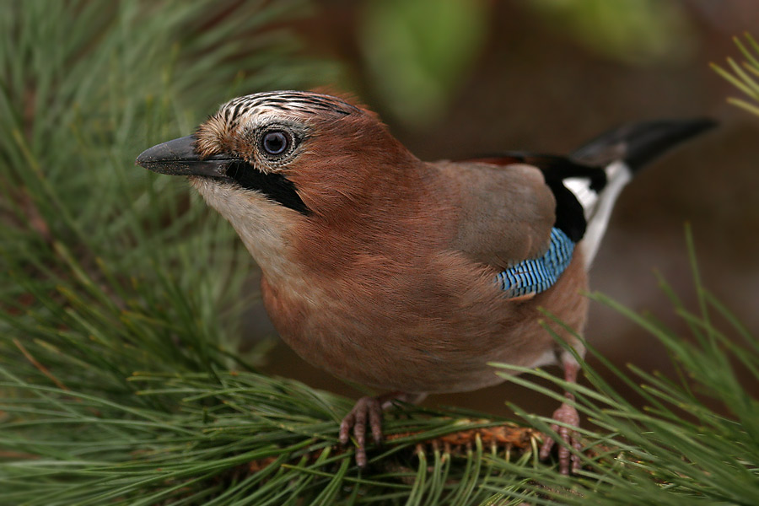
**Question:** Based on this photo, what's the distance between pixel (x=510, y=277) and the jay bird at (x=411, y=243) (inches)?
**Answer:** 2.0 inches

**Question:** From where this photo was taken, how far away is the jay bird (inches)?
**Answer:** 17.6 inches

**Question:** Find the depth of pixel (x=536, y=337). Measure in inches.
**Answer:** 19.0 inches

**Question:** What's the length of the vector from pixel (x=312, y=325) to pixel (x=3, y=47) (inches)?
**Answer:** 8.3 inches

**Question:** Given pixel (x=312, y=325) and pixel (x=3, y=47), return the one farther from the camera.
**Answer:** pixel (x=3, y=47)

**Question:** Where along the depth axis is pixel (x=510, y=277), counting from the camera (inches)?
**Answer:** 18.6 inches

